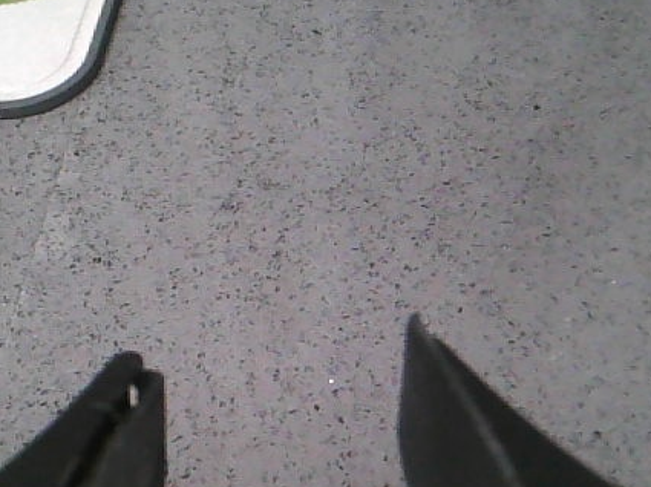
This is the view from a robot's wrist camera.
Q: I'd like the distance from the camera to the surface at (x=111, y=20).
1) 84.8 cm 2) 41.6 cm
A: 2)
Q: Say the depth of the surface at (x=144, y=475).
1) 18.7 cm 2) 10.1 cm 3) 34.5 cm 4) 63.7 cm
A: 2)
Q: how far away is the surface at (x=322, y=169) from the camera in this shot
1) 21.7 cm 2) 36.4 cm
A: 2)
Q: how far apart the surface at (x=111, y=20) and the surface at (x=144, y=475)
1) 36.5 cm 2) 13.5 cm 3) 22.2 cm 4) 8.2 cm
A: 1)
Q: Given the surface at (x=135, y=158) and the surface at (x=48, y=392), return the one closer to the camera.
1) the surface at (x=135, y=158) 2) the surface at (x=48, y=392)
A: 2)
